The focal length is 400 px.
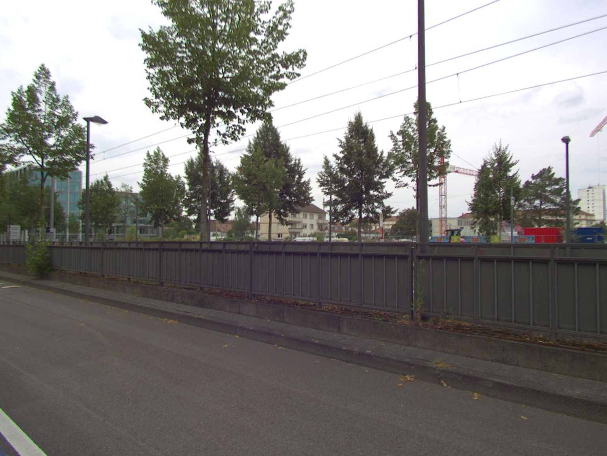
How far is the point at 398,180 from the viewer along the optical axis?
57.5 ft

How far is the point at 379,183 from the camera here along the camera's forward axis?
3075 cm

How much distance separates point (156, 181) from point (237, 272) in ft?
77.7

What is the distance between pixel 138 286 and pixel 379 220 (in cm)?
2417

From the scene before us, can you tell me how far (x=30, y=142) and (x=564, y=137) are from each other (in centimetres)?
1873

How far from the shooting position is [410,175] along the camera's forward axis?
1691 centimetres

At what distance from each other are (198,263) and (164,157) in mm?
24024

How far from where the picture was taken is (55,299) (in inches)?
356

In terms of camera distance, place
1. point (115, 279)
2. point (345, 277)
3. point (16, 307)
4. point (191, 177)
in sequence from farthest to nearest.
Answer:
1. point (191, 177)
2. point (115, 279)
3. point (16, 307)
4. point (345, 277)

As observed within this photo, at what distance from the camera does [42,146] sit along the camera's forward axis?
14310 millimetres

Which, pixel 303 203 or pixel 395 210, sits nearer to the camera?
pixel 395 210

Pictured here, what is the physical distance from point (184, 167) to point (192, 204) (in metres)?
4.54

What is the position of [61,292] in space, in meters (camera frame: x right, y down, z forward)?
(-6.27, 1.63, 9.98)

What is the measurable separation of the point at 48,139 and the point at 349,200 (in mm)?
22200

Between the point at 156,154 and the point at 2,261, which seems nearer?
the point at 2,261

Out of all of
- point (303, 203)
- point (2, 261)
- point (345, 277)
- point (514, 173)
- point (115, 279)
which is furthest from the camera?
point (303, 203)

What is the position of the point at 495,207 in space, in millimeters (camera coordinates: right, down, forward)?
(12247, -1252, 26087)

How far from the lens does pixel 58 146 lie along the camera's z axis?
14.7 metres

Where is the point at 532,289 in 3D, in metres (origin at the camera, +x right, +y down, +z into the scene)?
(2.31, 0.61, 4.14)

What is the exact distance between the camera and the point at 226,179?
146 ft

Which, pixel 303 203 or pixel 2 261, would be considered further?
pixel 303 203

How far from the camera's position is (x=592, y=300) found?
151 inches

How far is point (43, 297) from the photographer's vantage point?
9387mm
